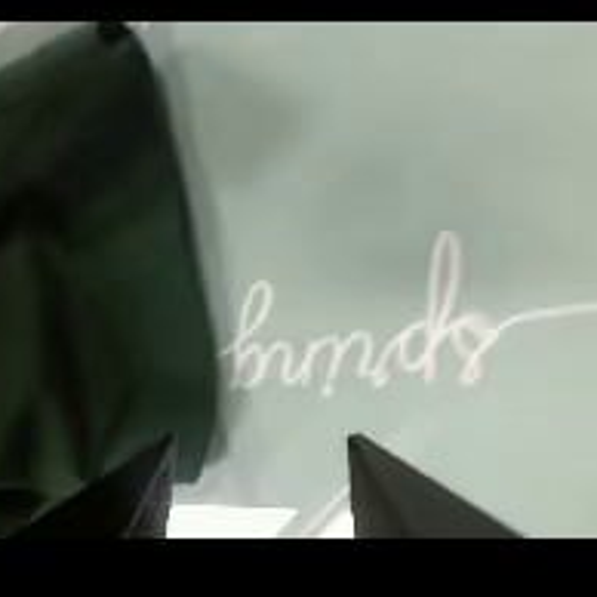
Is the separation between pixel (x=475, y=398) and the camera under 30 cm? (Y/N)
Y.
